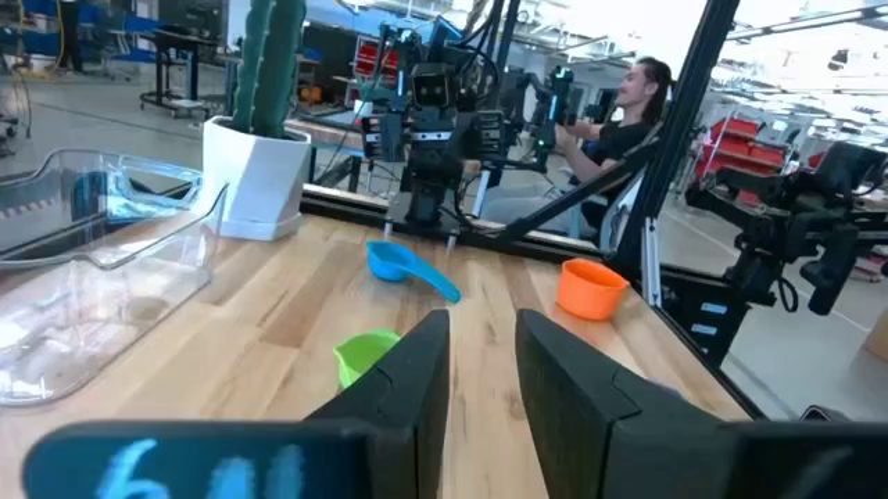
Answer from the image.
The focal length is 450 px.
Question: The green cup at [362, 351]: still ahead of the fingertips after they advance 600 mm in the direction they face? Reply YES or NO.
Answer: NO.

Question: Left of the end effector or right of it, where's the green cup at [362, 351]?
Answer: Left.

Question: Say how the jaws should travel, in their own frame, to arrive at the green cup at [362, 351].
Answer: Left: 84 mm; down: 156 mm; forward: 238 mm.

